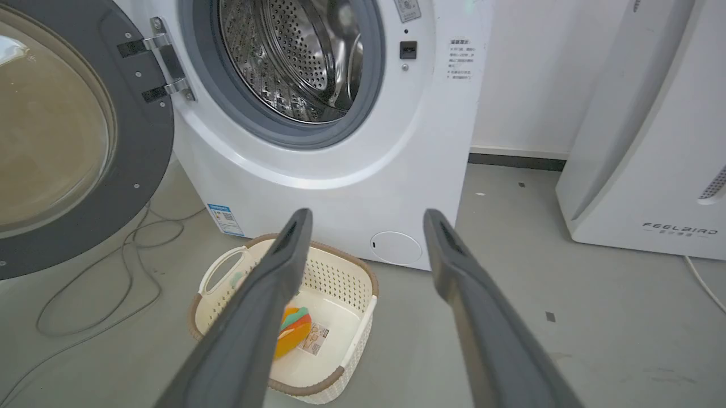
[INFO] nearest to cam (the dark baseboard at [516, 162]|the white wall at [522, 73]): the white wall
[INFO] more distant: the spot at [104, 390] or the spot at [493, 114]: the spot at [493, 114]
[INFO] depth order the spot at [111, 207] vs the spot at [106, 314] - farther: the spot at [106, 314]
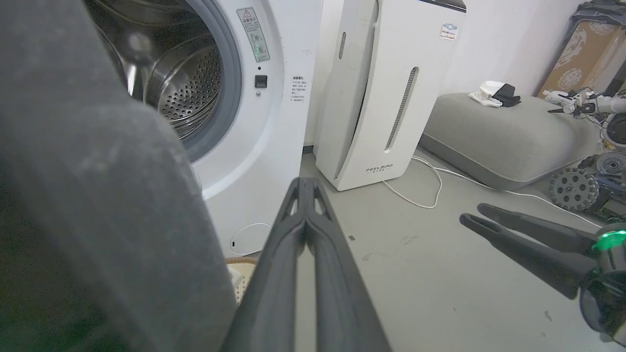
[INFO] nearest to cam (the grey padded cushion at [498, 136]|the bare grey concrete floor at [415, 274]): the bare grey concrete floor
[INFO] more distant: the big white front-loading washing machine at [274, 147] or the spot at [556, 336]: the spot at [556, 336]
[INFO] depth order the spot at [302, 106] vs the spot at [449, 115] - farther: the spot at [449, 115]
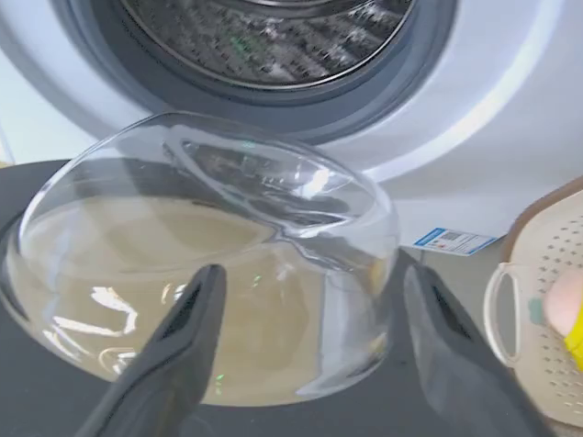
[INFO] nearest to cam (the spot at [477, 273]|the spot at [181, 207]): the spot at [181, 207]
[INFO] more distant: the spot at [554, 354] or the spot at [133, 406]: the spot at [554, 354]
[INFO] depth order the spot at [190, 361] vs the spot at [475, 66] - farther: the spot at [475, 66]
